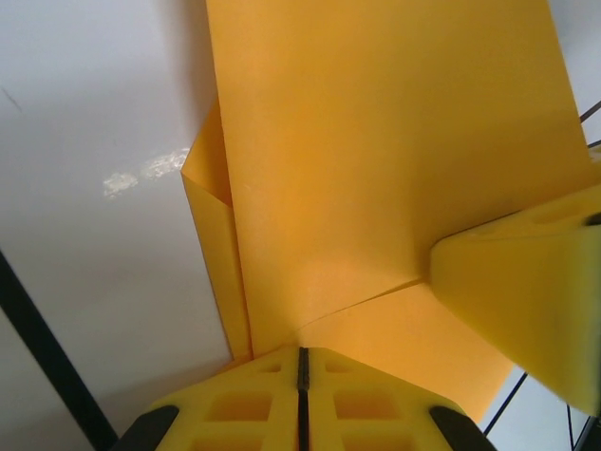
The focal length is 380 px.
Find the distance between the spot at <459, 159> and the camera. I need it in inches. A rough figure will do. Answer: Approx. 4 in
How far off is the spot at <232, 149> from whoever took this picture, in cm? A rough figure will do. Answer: Approx. 8 cm
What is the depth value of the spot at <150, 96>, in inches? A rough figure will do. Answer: Approx. 3 in
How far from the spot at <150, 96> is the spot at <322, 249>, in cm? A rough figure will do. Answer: Approx. 5 cm
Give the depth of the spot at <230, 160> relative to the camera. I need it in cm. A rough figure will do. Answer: Approx. 8 cm
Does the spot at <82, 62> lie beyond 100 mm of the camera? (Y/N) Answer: N
